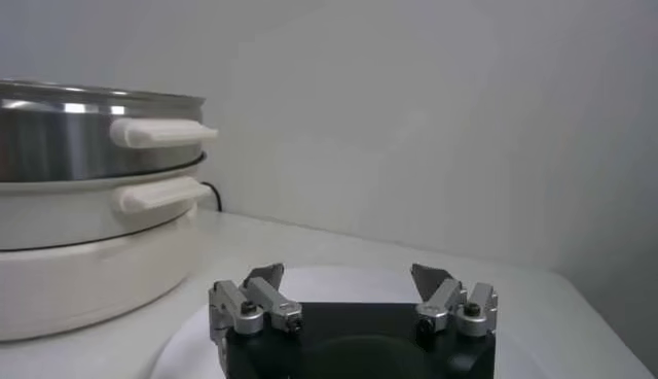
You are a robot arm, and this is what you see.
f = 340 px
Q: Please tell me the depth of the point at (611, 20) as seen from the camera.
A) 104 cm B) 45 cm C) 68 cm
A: B) 45 cm
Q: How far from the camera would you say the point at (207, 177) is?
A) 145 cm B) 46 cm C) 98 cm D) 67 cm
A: D) 67 cm
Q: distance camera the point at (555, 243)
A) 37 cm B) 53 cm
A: B) 53 cm
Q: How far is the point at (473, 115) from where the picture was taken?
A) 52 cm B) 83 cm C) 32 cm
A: A) 52 cm
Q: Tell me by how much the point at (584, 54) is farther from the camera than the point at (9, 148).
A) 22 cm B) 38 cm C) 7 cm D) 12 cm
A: A) 22 cm
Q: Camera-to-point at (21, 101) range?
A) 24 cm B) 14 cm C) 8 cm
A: A) 24 cm
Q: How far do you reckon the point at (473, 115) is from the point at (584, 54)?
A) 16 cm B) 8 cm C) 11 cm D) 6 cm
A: A) 16 cm
